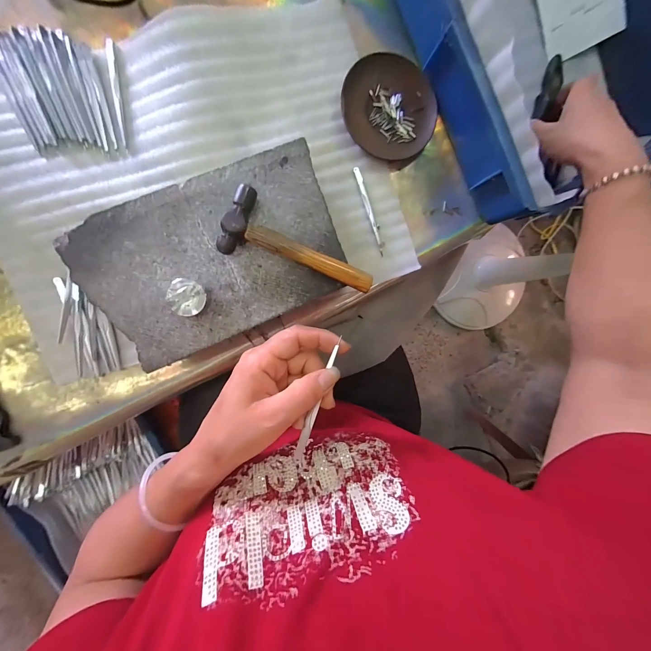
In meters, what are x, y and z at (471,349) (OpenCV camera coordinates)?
(0.527, 0.086, 1.012)

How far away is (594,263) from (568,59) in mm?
312

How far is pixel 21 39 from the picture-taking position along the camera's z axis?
10.73 inches

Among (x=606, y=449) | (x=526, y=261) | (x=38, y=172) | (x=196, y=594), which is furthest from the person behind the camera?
(x=526, y=261)

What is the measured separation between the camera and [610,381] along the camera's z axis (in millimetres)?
264

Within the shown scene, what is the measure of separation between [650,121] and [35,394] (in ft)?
2.770

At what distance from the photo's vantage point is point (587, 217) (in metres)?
0.292

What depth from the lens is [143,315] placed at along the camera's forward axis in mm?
268

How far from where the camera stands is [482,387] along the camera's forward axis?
1013mm

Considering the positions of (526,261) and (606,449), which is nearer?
(606,449)

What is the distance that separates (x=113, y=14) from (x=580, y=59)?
22.95 inches

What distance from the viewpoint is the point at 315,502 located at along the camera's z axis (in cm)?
22.3

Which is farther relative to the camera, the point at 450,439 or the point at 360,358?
the point at 450,439

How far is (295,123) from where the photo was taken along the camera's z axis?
0.332m

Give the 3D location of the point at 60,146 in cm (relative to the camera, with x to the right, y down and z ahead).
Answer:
(-27.4, -18.5, 28.9)

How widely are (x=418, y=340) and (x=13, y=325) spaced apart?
3.115ft

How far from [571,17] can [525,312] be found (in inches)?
34.01

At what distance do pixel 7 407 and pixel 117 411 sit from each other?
0.349 feet

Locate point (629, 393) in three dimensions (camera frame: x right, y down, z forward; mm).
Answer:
(275, 62, 253)

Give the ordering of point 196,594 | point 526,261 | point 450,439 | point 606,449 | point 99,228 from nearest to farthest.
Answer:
1. point 196,594
2. point 606,449
3. point 99,228
4. point 526,261
5. point 450,439

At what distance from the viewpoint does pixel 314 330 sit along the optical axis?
8.57 inches

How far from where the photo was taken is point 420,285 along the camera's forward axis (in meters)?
0.448

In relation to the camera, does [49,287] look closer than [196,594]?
No
